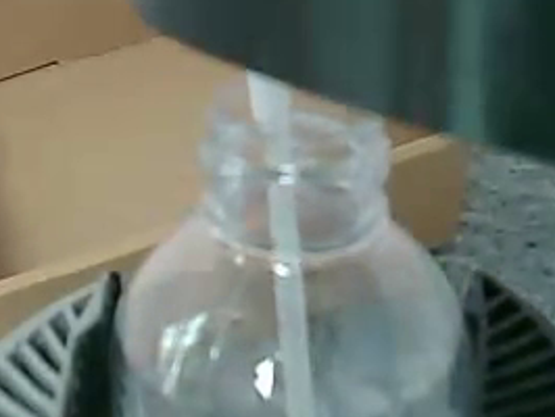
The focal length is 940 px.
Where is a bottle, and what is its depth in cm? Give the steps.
Position in the image: (201, 407)
Edge pixels: (122, 361), (468, 361)
Size in pixels = 468 - 122 = 346 px
Actual size ≈ 4.0 cm
Distance from the camera = focal length * actual size / size in pixels = 940 * 4.0 / 346 = 10.9 cm
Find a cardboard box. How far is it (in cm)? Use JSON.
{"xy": [63, 107], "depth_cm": 47.4}
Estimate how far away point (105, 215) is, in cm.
42.3
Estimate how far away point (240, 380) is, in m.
0.104
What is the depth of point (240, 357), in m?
0.104
